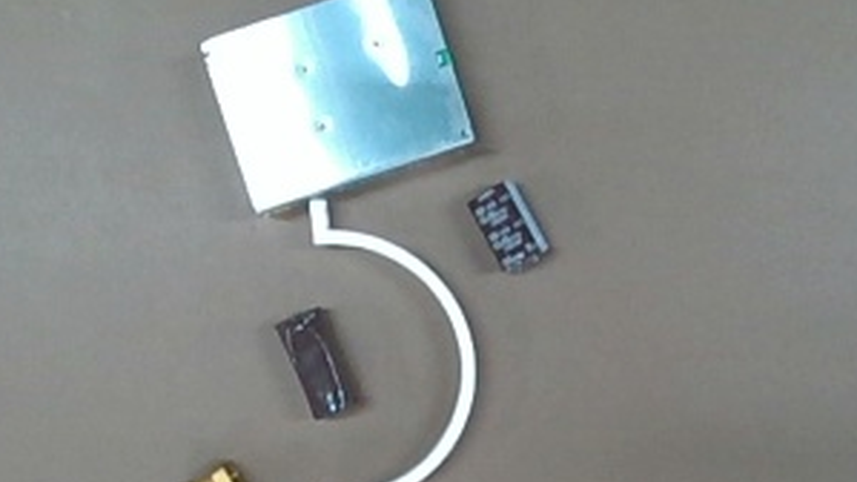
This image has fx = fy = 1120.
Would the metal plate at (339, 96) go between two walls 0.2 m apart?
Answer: yes
